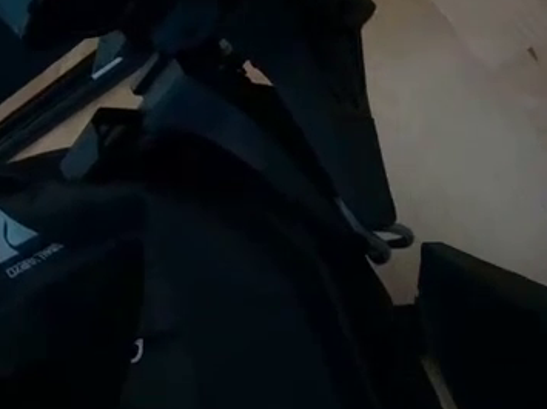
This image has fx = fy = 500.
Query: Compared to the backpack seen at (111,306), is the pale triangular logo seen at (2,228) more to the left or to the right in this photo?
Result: left
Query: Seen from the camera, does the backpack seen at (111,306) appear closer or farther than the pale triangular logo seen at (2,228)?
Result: closer
